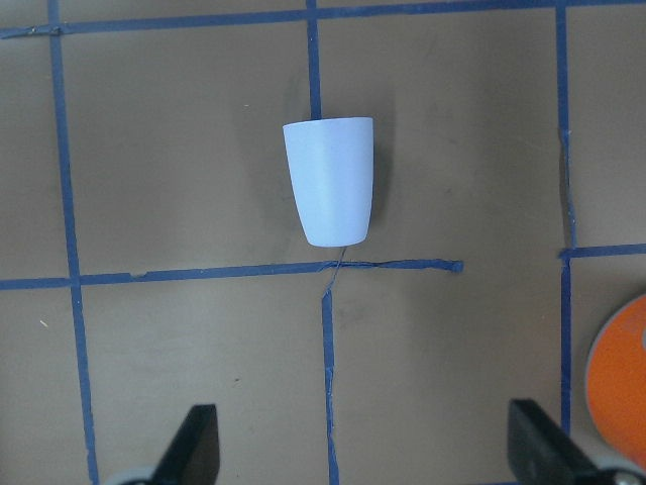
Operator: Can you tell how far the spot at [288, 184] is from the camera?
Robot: 455 millimeters.
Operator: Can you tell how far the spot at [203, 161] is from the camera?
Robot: 449 millimeters.
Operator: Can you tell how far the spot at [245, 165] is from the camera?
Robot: 451 millimeters.
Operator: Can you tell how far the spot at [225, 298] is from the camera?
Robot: 461 millimeters.
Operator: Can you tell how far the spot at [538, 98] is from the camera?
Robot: 448 millimeters.
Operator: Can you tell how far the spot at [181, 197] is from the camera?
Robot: 452 millimeters.
